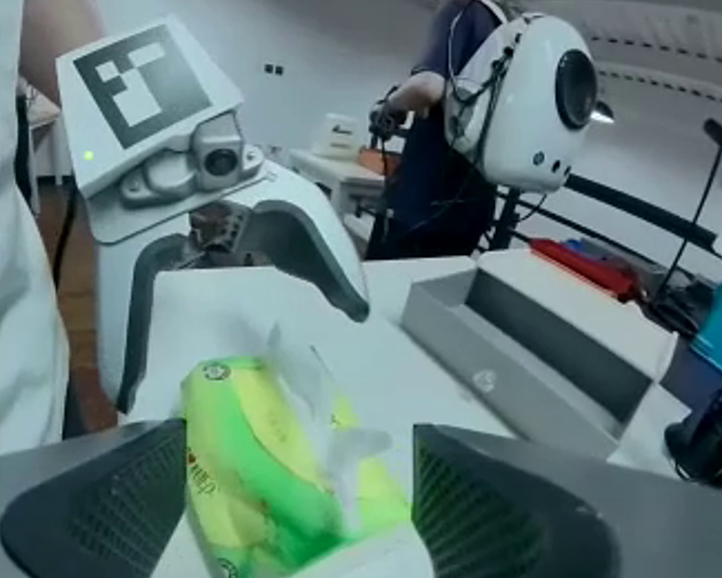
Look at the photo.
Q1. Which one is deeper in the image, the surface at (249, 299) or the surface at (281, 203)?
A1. The surface at (249, 299)

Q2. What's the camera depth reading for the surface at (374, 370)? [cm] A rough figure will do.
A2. 32 centimetres

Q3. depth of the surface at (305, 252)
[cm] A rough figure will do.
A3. 20 centimetres

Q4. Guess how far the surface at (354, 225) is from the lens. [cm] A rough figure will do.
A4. 301 centimetres

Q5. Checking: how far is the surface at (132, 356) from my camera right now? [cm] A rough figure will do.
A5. 13 centimetres

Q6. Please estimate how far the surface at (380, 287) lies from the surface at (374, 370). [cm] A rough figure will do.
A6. 17 centimetres

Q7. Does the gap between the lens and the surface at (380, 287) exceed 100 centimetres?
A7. No

